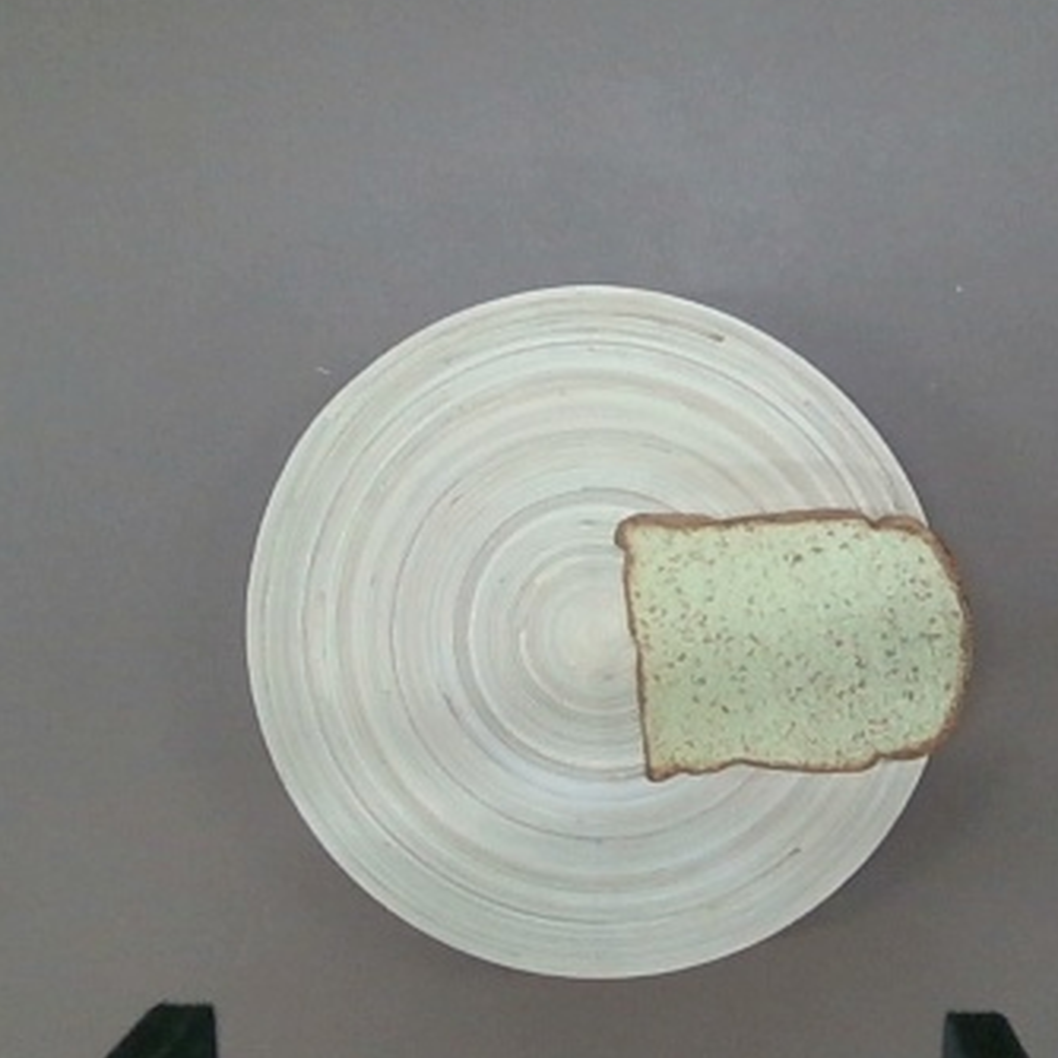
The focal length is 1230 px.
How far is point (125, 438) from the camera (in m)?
0.551
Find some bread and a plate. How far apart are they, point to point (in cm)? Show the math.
Bread: pixel (803, 638), depth ≈ 50.7 cm
Plate: pixel (438, 635), depth ≈ 54.6 cm
Difference in the image plane ≈ 15.7 cm
Depth difference = 54.6 - 50.7 = 3.9 cm
Straight-line distance = sqrt(difference in the image plane^2 + depth difference^2) = sqrt(15.7^2 + 3.9^2) = 16.2 cm
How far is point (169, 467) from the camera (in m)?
0.553
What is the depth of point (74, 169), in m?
0.534
